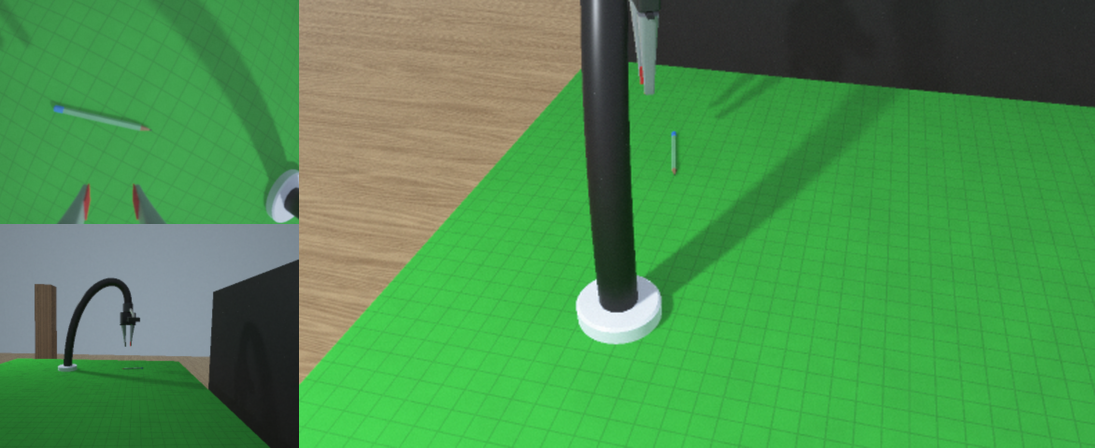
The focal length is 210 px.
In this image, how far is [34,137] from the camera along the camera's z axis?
23.0cm

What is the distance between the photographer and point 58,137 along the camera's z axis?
0.770 feet

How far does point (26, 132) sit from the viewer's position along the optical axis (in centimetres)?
22.8

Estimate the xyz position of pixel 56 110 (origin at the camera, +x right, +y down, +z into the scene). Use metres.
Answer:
(-0.105, -0.002, 0.225)

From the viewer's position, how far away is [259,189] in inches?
11.27

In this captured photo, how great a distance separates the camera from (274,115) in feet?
0.918

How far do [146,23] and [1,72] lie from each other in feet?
0.628

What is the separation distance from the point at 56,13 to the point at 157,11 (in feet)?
0.411

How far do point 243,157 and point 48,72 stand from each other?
0.279 m

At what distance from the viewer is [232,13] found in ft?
0.848

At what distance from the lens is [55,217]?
241 mm

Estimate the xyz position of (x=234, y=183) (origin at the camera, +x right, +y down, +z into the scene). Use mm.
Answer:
(125, 100, 277)

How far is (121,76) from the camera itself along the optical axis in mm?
241

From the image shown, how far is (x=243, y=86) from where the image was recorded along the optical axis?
26.7 cm

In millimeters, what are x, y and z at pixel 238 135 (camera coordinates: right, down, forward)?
(122, 31, 271)
